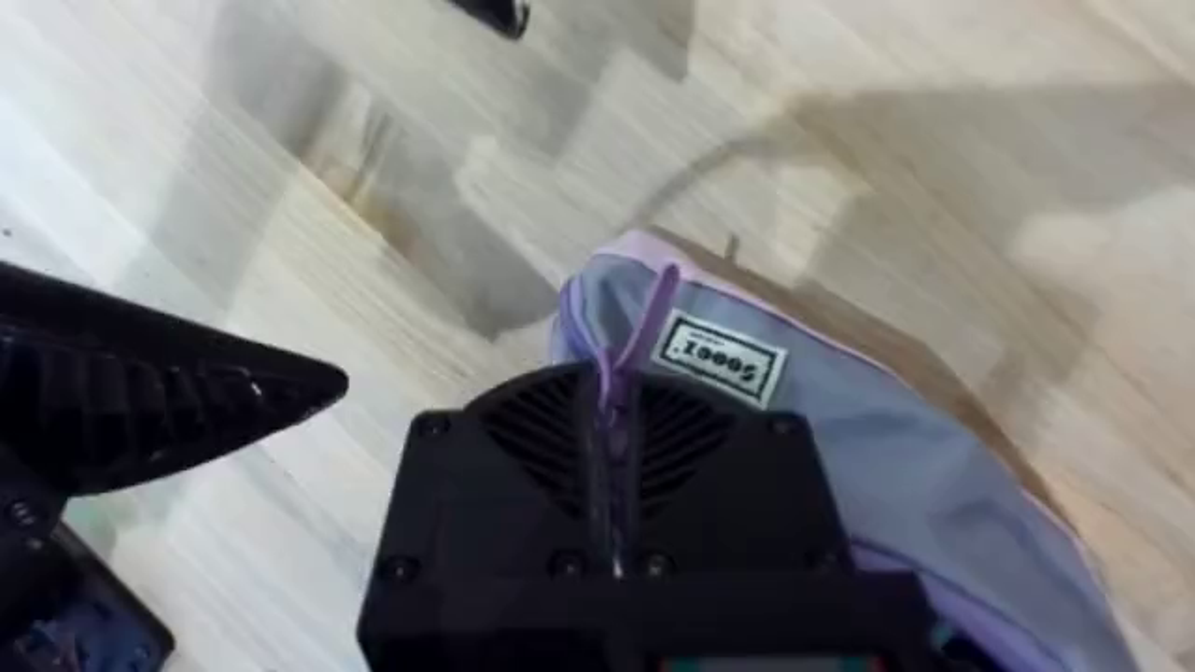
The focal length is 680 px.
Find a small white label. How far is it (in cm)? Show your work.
Location: (712, 353)
Opposite edges: (664, 333), (777, 381)
Size in the image = sqrt((777 - 664)**2 + (381 - 333)**2) = 123 px
Real size ~ 3.9 cm
Distance from the camera = focal length * real size / size in the image = 680 * 3.9 / 123 = 21.6 cm
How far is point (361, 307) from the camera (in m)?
0.32
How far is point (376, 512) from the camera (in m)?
0.34
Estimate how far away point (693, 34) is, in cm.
25.1
